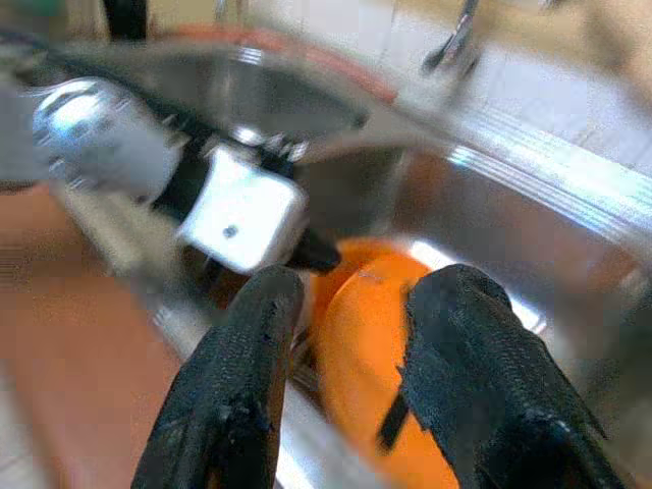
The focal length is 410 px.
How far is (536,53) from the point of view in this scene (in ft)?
1.627

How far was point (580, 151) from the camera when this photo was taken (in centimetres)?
49.0

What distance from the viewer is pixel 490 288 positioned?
89 millimetres

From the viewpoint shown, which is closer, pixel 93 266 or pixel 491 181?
pixel 93 266

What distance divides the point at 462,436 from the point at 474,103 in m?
0.570

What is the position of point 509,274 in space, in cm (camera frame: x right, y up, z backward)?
(22.2, -4.0, -48.6)

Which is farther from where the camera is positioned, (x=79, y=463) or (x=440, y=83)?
(x=440, y=83)

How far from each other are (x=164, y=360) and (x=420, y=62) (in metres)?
0.556

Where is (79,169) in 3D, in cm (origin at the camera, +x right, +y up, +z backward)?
(-12.5, 3.7, -21.0)

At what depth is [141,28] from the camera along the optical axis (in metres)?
0.641

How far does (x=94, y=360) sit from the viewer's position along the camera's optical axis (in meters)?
0.218

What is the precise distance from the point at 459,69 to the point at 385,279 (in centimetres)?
30.3

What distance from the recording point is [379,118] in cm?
55.1

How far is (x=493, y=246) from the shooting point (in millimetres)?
492

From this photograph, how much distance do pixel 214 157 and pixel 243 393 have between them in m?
0.198

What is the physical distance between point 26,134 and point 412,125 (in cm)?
45.0

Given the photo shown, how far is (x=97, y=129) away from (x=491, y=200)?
0.417 metres

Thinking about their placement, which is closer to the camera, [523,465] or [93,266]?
[523,465]

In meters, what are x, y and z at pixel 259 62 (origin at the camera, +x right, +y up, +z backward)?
(-0.108, 0.300, -0.686)

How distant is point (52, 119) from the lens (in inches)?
7.82

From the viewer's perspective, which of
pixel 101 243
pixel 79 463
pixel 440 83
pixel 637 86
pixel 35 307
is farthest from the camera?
pixel 440 83

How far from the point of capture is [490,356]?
0.068m

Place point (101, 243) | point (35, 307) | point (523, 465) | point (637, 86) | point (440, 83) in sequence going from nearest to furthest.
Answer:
point (523, 465), point (35, 307), point (101, 243), point (637, 86), point (440, 83)
